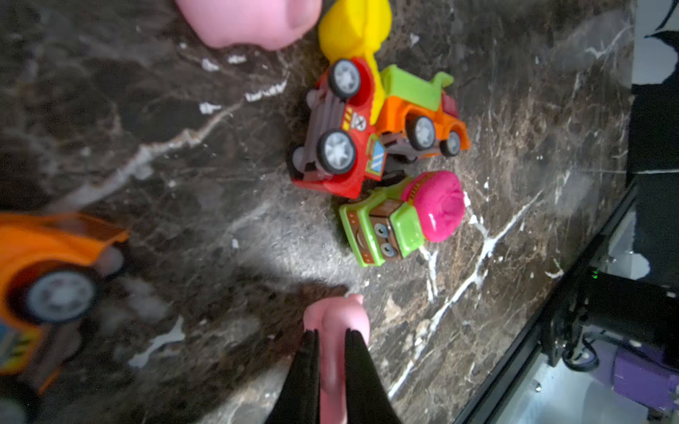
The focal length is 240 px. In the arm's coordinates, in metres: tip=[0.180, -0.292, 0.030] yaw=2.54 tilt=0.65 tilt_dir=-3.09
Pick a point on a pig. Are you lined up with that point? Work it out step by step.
Pig: at (336, 311)
Going straight down, the gripper lands at: (333, 340)
Gap right in the picture ~ 0.000 m
Gap up in the picture ~ 0.012 m
Picture right, in the arm's axes = (cos(yaw), sin(yaw)) = (cos(2.54), sin(2.54)) = (-0.824, 0.566)
Picture up, in the arm's axes = (-sin(yaw), cos(yaw)) = (-0.566, -0.824)
Move = gap right * picture right + gap up * picture up = 0.000 * (-0.824, 0.566) + 0.012 * (-0.566, -0.824) = (-0.007, -0.010) m
New position = tip + move = (0.180, -0.292) + (-0.007, -0.010) = (0.173, -0.302) m
Length of the move = sqrt((-0.007)**2 + (-0.010)**2) = 0.012 m
Lined up (within 0.02 m)? 0.012 < 0.02, so yes
